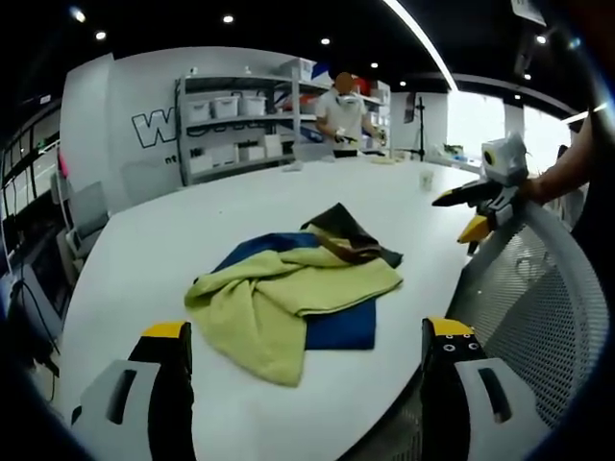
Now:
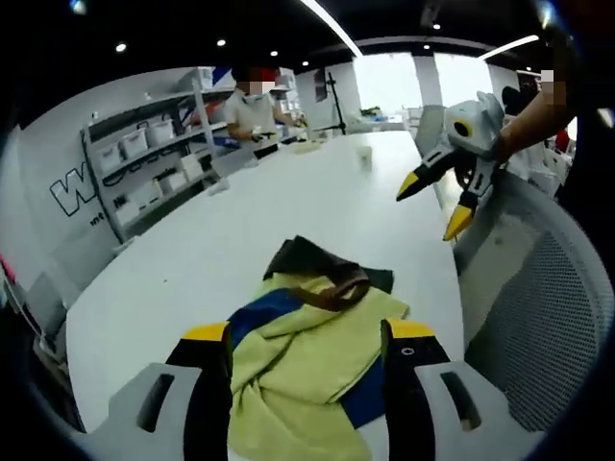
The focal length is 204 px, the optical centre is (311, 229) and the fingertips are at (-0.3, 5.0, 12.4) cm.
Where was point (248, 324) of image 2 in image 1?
[272, 244]
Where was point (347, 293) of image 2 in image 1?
[358, 254]
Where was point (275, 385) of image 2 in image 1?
[267, 289]
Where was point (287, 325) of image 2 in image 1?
[301, 255]
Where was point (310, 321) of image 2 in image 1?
[320, 259]
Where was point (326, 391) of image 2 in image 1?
[302, 305]
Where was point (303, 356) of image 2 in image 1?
[301, 280]
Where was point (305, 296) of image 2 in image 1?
[325, 242]
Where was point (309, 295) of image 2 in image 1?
[329, 242]
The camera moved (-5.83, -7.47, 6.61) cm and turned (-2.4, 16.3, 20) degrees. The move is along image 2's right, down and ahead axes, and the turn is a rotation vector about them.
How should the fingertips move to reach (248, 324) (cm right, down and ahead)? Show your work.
Match in image 1: (272, 244)
Lens distortion: too large to triangulate
Estimated depth ≈ 23.5 cm
Right of the camera ≈ -8.1 cm
Down from the camera ≈ 12.3 cm
Offset = (right, down, depth) - fingertips = (-8.1, 12.3, 23.5) - (-0.3, 5.0, 12.4) = (-7.8, 7.3, 11.1) cm
Between the fingers? no
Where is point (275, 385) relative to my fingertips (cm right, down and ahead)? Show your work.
Match in image 1: (267, 289)
Lens distortion: too large to triangulate
Estimated depth ≈ 17.3 cm
Right of the camera ≈ -4.0 cm
Down from the camera ≈ 17.2 cm
Offset = (right, down, depth) - fingertips = (-4.0, 17.2, 17.3) - (-0.3, 5.0, 12.4) = (-3.7, 12.2, 4.9) cm
Between the fingers? no
